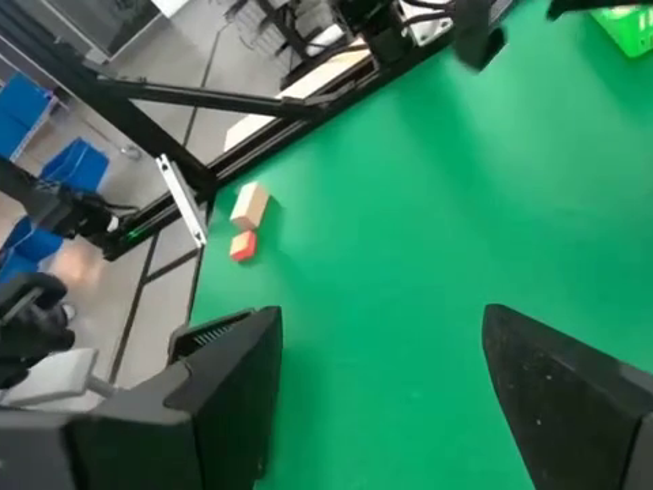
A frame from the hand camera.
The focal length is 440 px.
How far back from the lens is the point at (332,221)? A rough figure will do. About 20 inches.
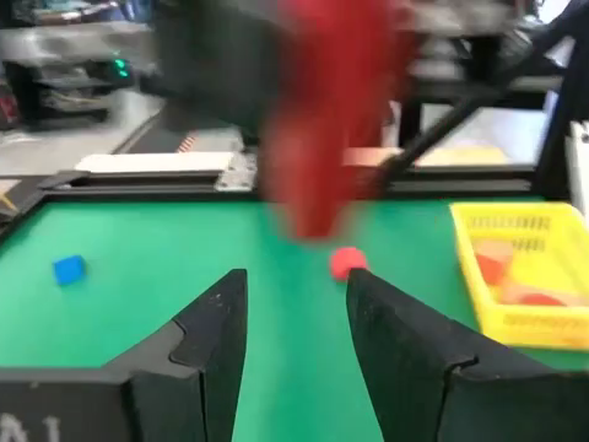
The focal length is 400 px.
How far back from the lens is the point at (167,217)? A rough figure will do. About 21 inches.
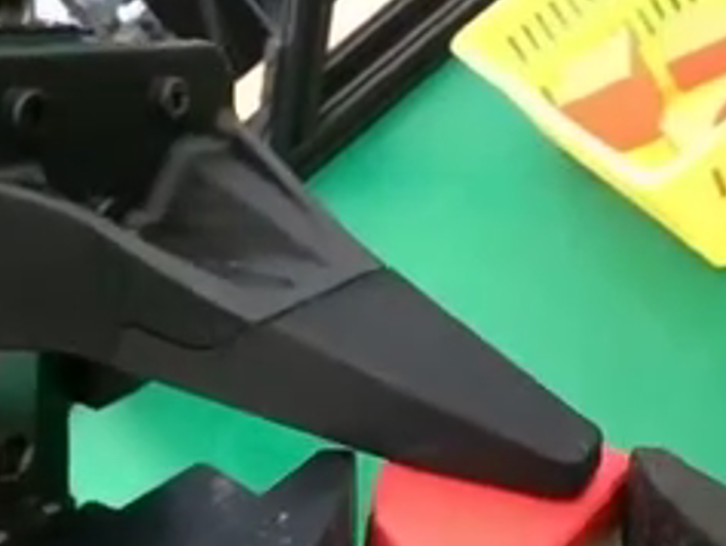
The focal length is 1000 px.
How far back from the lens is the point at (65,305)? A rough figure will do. About 4 inches.
